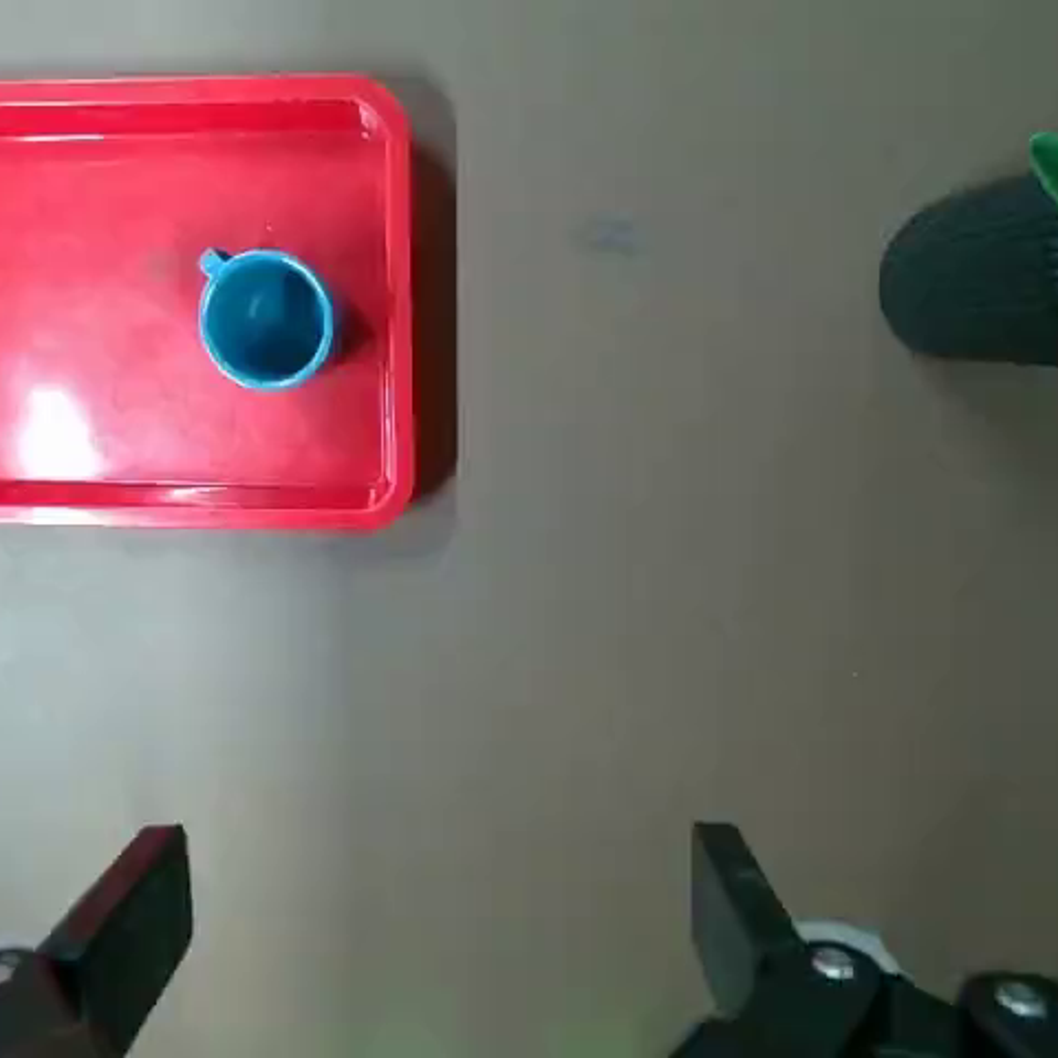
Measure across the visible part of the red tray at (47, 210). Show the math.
True size ≈ 26.1 cm
Edges: (133, 81), (140, 524)
Apparent size = √((140 − 133)² + (524 − 81)²) = 443 px
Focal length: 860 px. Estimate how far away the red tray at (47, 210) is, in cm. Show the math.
Depth = focal length × true size / apparent size = 860 × 26.1 / 443 = 50.7 cm
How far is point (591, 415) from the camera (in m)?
0.54
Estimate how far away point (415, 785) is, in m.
0.61
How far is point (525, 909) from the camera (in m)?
0.63
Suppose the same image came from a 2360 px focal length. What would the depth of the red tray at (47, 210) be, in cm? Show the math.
Depth = focal length × true size / apparent size = 2360 × 26.1 / 443 = 139.0 cm
